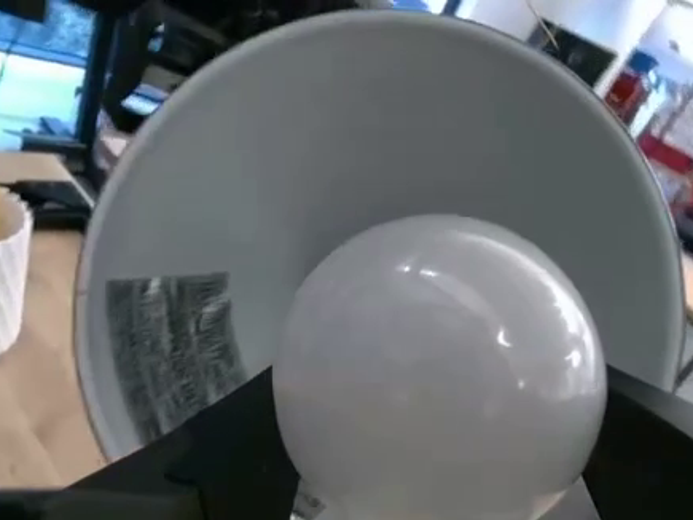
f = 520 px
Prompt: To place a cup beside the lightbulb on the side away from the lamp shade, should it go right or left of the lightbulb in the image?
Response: right

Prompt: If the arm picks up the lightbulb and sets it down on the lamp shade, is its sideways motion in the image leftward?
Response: yes

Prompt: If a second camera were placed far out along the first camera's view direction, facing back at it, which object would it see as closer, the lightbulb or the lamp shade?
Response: the lamp shade

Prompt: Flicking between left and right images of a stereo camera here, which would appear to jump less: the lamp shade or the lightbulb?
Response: the lamp shade

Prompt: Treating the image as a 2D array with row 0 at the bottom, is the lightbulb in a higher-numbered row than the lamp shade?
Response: no

